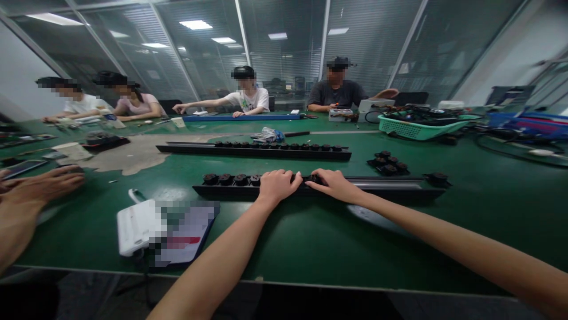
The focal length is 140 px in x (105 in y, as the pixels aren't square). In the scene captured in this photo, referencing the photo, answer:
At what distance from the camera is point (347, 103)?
150.4cm

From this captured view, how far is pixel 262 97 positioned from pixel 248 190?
155.7 cm

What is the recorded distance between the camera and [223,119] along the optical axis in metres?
1.235

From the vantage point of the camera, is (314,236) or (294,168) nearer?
(314,236)

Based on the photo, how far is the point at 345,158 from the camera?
1.777ft

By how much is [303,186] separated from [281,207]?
8.9cm

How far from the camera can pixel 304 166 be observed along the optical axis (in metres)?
0.520

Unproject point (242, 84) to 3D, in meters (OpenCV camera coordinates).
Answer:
(-0.433, -1.058, 1.380)

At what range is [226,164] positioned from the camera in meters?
0.555

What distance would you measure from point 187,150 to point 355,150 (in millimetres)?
780

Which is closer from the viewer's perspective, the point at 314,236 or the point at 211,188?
the point at 314,236

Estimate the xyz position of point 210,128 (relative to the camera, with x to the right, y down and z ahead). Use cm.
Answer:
(-73.9, -46.5, 134.9)

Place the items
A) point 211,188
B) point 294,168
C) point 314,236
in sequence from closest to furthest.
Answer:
point 314,236
point 211,188
point 294,168

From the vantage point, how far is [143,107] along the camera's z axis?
5.024ft

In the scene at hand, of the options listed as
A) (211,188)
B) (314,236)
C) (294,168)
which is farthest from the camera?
(294,168)

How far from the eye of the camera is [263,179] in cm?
34.0

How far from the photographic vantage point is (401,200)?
0.370 meters

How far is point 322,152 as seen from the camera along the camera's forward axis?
0.552 meters

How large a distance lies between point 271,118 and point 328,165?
87.8 cm

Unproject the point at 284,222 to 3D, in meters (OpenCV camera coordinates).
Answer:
(-0.005, 0.172, 0.312)

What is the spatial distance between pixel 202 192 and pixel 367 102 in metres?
1.235

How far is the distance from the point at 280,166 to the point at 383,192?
33.5 centimetres
